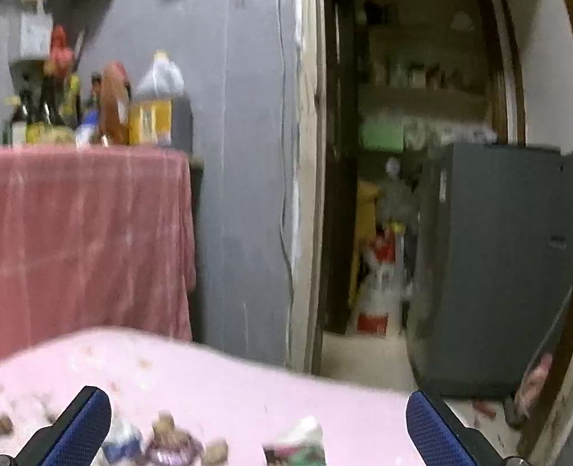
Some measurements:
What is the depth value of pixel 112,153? About 0.478 m
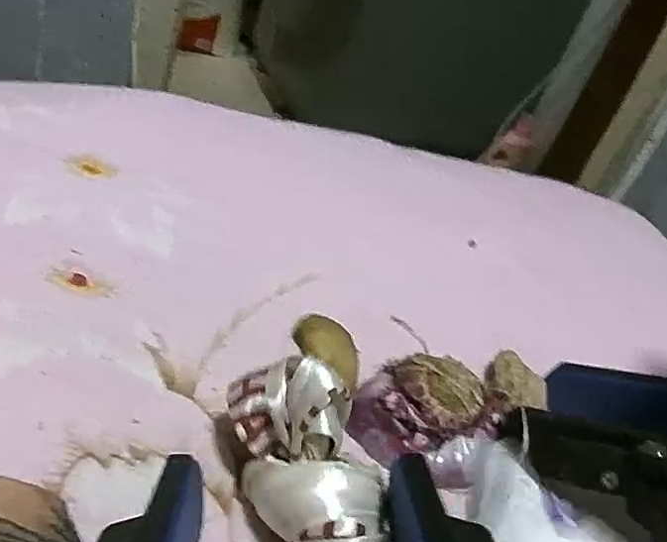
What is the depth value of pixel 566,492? About 0.140 m
